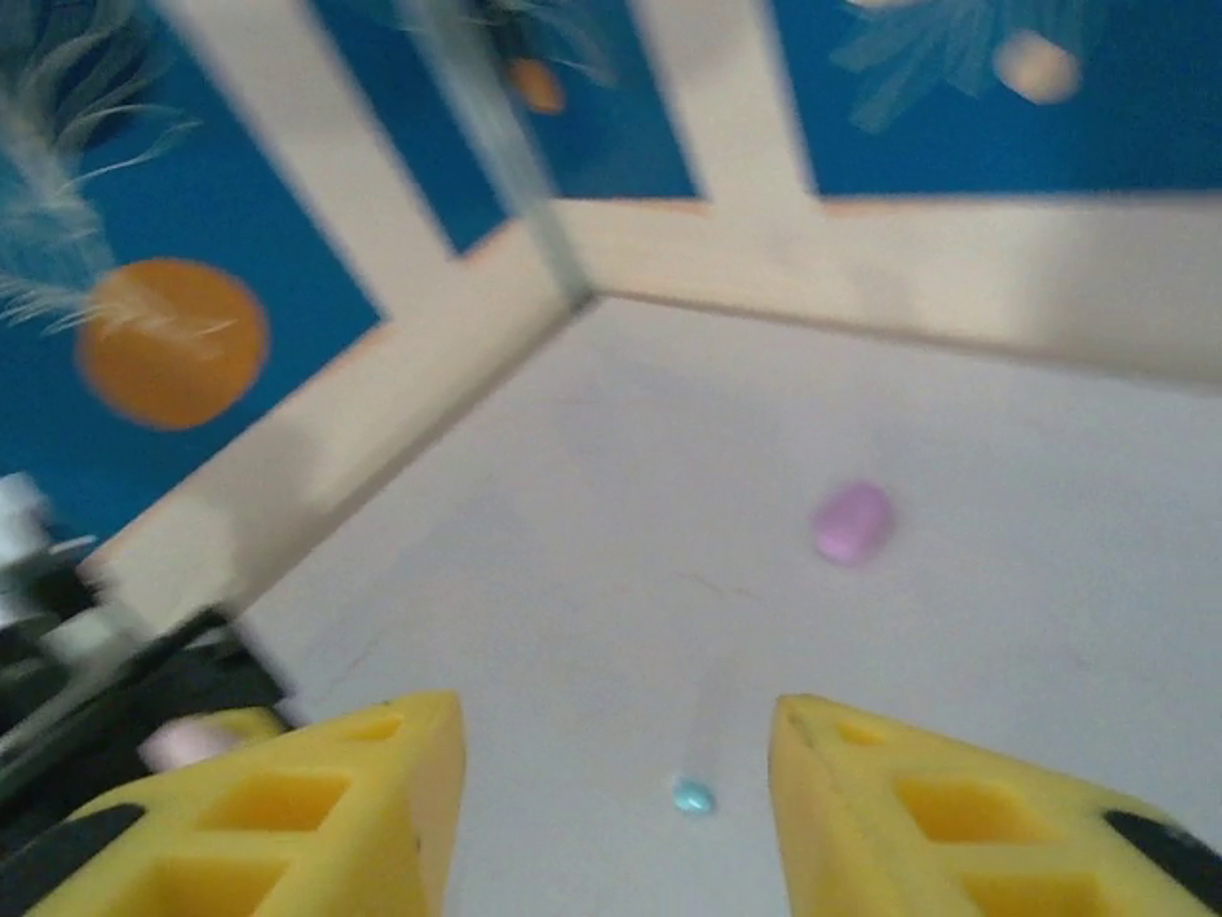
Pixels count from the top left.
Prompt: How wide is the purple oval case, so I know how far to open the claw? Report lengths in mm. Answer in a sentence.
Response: The true width of the purple oval case is 61 millimetres.

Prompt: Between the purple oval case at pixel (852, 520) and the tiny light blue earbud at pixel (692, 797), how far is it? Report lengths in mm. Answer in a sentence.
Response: Measured in 3D, the distance from the tiny light blue earbud to the purple oval case is 207 millimetres.

